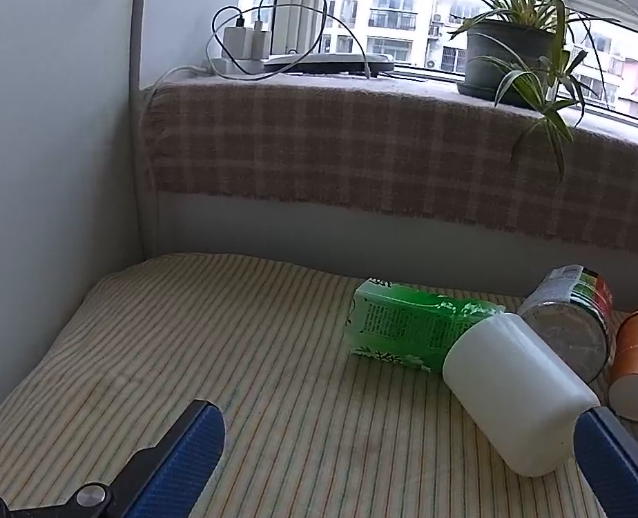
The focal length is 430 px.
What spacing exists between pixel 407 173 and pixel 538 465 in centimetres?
32.3

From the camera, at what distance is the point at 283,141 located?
45.6 cm

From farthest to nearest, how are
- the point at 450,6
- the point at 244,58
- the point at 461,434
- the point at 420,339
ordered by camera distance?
the point at 450,6, the point at 244,58, the point at 420,339, the point at 461,434

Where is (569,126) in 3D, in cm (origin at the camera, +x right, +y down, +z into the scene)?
(26.2, -15.0, 38.5)

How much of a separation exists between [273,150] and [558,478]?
0.415 m

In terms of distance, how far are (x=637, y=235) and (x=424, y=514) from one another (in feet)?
1.385

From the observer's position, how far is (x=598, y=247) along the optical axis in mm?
430

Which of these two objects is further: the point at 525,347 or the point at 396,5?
the point at 396,5

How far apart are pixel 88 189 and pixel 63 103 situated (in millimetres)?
106

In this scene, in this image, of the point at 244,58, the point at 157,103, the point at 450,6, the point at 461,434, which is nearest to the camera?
the point at 461,434

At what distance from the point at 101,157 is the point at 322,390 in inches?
14.28

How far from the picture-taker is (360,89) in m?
0.426

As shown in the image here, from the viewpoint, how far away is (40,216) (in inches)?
13.84

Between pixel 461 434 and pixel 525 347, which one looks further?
pixel 461 434

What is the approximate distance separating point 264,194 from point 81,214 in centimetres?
21.6

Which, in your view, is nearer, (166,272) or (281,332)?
(281,332)

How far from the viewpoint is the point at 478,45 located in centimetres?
50.1

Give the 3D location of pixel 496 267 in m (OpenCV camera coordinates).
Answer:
(0.206, 0.009, 0.468)

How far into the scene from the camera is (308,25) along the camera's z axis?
105.2cm

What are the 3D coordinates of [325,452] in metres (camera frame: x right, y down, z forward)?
(0.001, 0.123, 0.253)

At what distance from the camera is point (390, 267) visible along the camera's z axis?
1.626 ft

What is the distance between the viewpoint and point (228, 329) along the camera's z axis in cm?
36.3

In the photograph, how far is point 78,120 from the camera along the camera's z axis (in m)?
0.385
